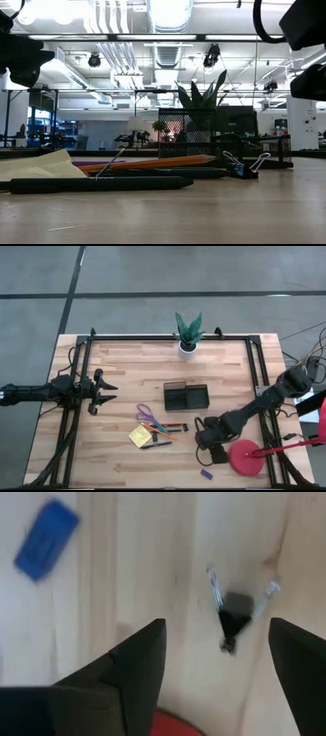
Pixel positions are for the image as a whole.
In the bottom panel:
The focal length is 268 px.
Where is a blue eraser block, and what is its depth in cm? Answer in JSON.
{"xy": [46, 538], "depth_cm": 15.2}
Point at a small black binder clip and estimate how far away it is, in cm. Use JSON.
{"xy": [235, 611], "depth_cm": 14.6}
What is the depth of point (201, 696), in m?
0.166
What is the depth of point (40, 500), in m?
0.156
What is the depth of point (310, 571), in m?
0.134
